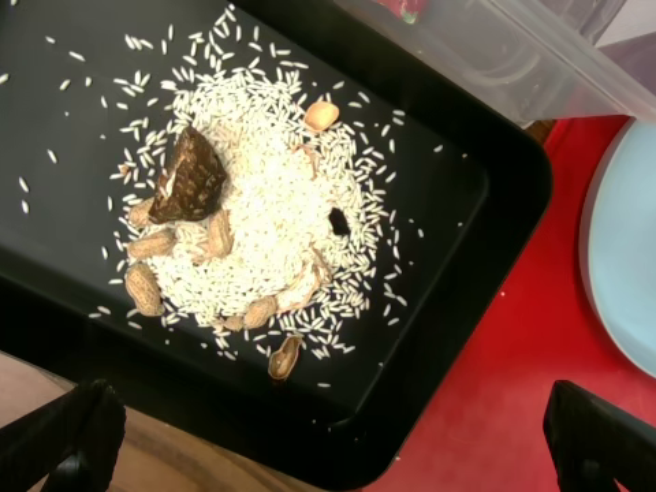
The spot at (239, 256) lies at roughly twenty-two centimetres from the camera.
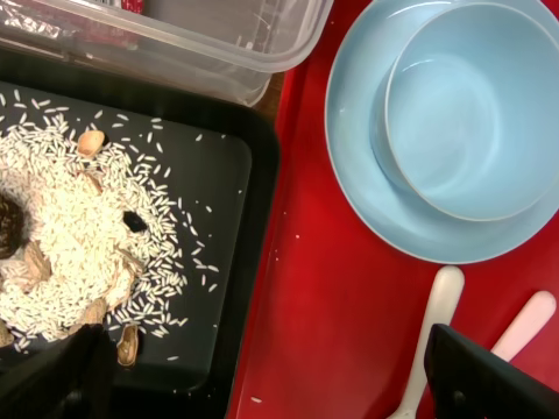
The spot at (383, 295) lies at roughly twenty-six centimetres from the camera.
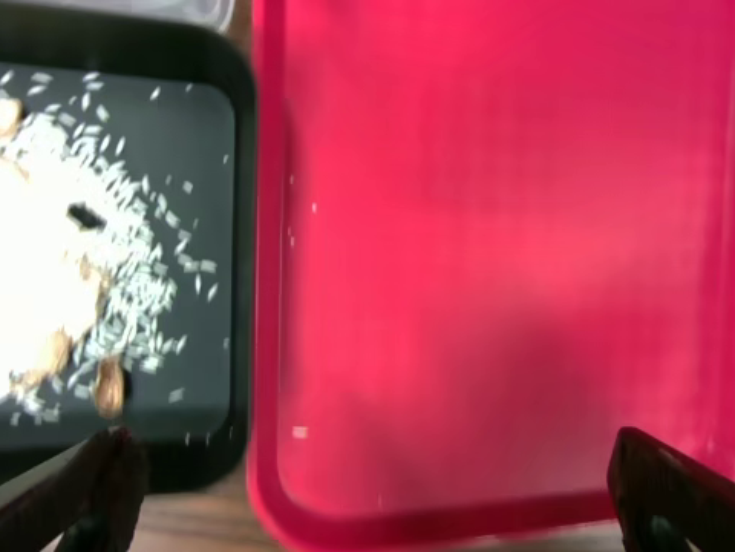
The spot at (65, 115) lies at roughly twenty-two centimetres from the camera.
